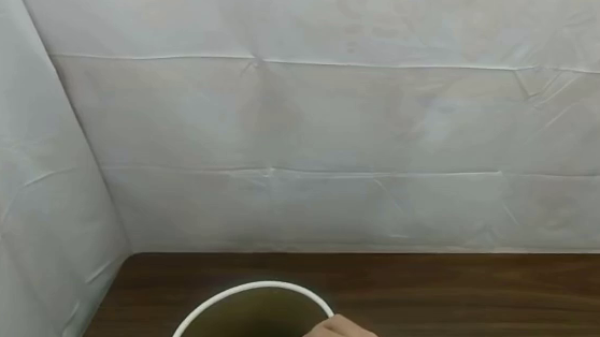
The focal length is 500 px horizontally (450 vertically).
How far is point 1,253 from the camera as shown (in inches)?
24.57

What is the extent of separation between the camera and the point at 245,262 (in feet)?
2.871

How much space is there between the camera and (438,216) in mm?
777

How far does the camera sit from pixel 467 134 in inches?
25.79

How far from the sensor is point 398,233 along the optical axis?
0.812 m

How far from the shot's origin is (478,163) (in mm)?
691

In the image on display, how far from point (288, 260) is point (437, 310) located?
0.262 meters

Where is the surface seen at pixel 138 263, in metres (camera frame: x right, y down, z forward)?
(-0.268, 0.175, 0.896)

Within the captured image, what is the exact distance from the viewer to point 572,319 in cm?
71.7

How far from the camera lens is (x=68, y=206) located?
73.2 cm

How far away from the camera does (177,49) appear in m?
0.602

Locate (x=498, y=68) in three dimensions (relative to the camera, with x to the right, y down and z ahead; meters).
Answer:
(0.243, -0.136, 0.581)

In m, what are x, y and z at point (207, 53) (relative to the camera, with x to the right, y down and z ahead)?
(-0.108, -0.152, 0.603)
